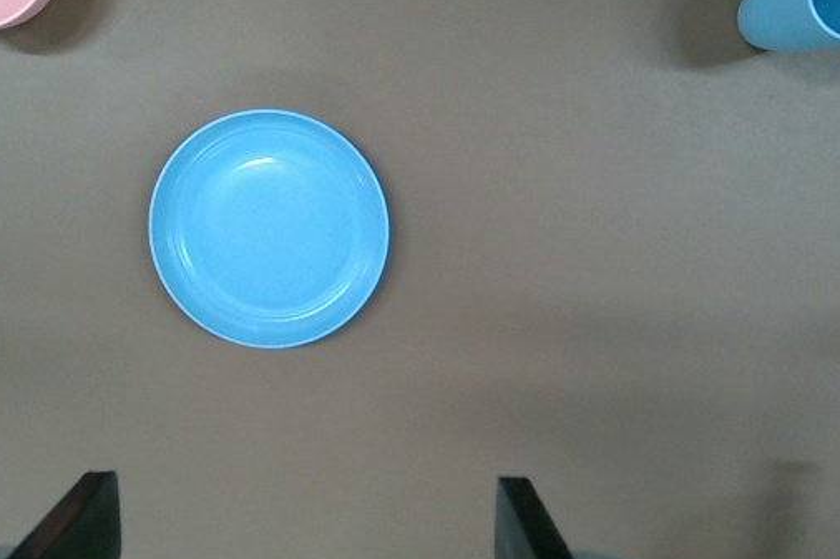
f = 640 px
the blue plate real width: 199 millimetres
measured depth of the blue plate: 546 millimetres
